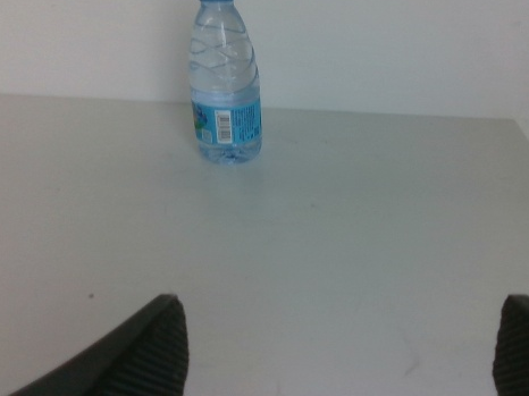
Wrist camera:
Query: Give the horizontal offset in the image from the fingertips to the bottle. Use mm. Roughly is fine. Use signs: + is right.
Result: -95
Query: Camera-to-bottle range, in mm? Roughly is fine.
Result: 476
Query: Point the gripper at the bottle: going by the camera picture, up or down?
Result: up
